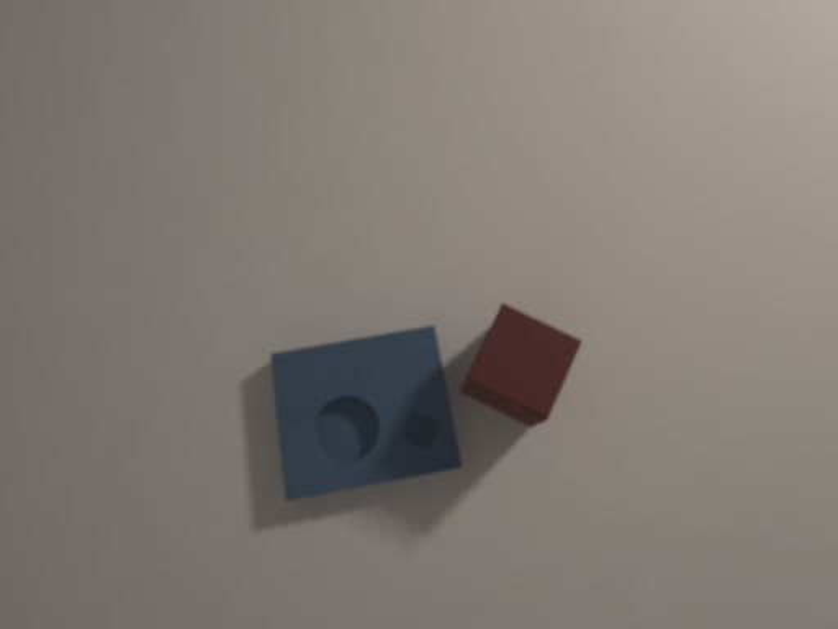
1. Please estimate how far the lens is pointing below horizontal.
73°.
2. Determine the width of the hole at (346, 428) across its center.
3 centimetres.
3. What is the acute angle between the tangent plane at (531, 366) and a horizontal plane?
0°.
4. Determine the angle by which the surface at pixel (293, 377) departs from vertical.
90°.
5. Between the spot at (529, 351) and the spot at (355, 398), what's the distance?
9 centimetres.
